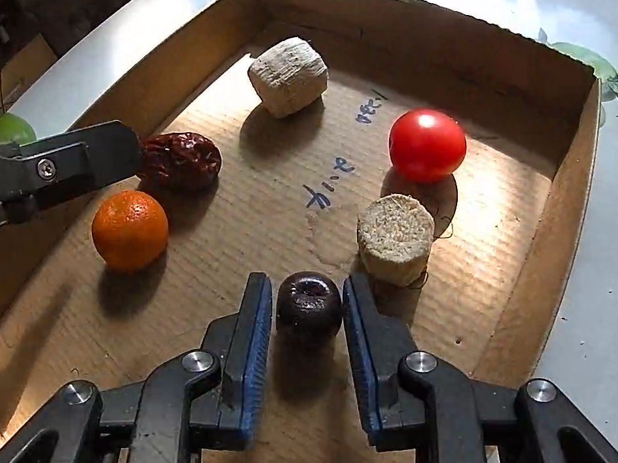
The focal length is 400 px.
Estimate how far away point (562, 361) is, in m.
0.117
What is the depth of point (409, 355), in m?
0.079
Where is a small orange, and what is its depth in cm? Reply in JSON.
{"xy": [129, 226], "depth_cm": 14.8}
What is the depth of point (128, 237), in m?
0.147
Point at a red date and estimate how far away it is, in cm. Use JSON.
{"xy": [183, 161], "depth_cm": 16.4}
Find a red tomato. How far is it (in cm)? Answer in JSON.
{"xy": [426, 140], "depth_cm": 14.8}
